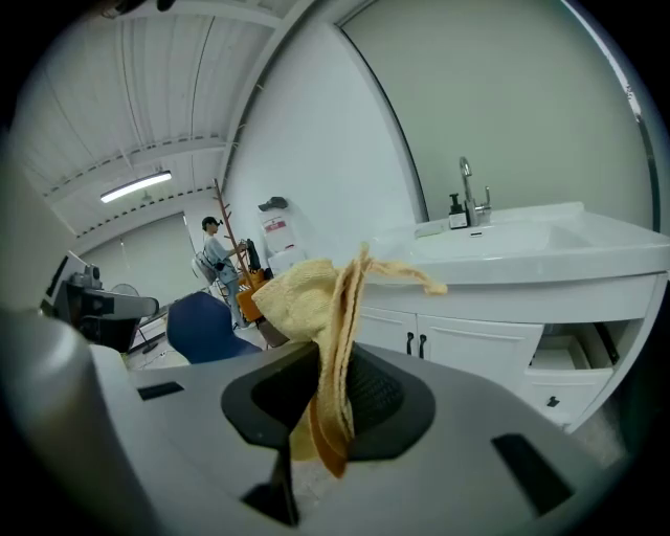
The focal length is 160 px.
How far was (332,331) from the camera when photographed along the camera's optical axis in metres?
0.094

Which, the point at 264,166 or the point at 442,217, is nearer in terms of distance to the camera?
the point at 442,217

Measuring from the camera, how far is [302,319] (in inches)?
3.99

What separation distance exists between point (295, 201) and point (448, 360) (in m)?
1.464

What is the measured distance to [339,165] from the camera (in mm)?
904

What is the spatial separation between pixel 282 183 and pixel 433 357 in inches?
66.17

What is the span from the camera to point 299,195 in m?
1.276

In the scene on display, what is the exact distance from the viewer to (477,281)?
0.746 feet

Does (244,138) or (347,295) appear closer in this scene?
(347,295)

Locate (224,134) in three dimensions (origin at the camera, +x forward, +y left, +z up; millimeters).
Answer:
(1756, 1747, 2063)

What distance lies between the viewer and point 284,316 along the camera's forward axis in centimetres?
10.5

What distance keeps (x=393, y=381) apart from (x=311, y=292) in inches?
2.70

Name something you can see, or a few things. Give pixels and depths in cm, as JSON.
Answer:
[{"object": "cabinet", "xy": [461, 335], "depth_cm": 29.8}, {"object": "cloth", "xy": [325, 325], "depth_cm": 9.6}]

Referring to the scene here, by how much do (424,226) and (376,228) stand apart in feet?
0.951

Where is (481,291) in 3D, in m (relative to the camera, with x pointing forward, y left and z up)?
(0.244, -0.286, -0.052)

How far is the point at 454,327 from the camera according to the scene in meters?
0.304

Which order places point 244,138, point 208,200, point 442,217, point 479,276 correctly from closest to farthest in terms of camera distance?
point 479,276, point 442,217, point 244,138, point 208,200

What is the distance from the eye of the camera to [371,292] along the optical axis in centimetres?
44.8
